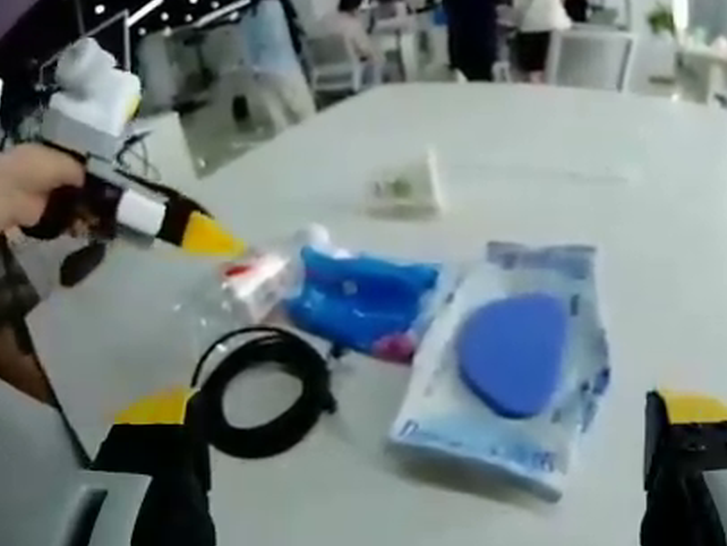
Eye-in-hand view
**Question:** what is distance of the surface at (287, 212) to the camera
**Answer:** roughly 50.5 centimeters

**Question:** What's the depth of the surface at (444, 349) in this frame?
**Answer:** roughly 25.5 centimeters

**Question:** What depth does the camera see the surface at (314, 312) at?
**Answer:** roughly 31.6 centimeters

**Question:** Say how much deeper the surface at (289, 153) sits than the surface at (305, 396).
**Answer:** roughly 46.1 centimeters

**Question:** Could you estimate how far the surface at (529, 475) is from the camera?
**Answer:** roughly 16.0 centimeters

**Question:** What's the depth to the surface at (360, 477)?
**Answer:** roughly 20.6 centimeters

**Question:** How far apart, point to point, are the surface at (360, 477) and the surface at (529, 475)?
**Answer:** roughly 9.7 centimeters

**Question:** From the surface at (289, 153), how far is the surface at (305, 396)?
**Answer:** roughly 56.9 centimeters

